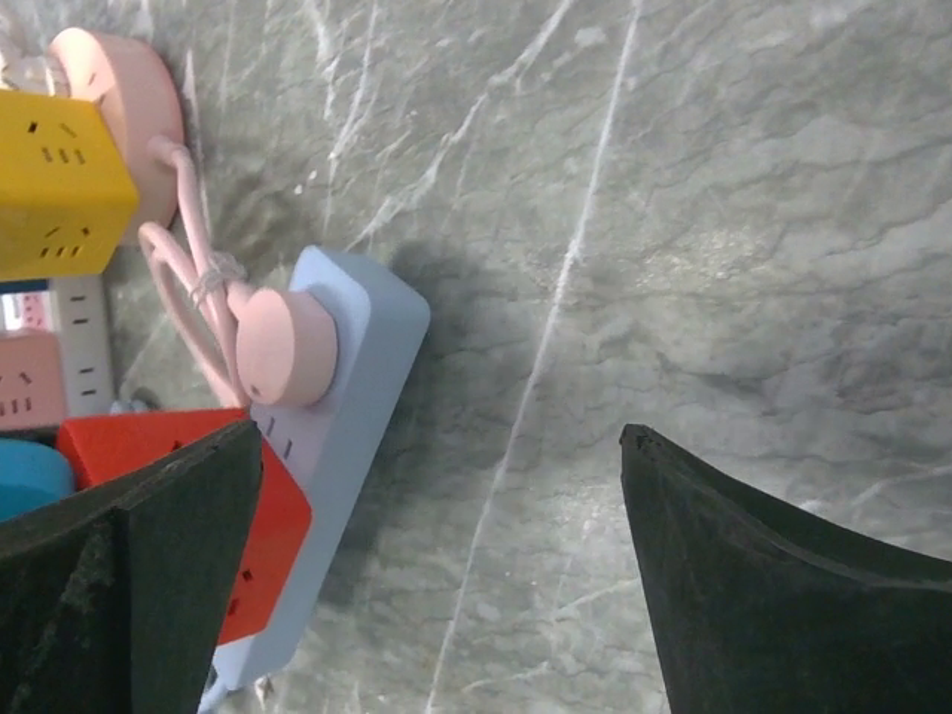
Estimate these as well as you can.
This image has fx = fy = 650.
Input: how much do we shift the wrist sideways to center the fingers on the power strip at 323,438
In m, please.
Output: left by 0.039 meters
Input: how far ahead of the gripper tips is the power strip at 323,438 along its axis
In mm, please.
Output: 29 millimeters
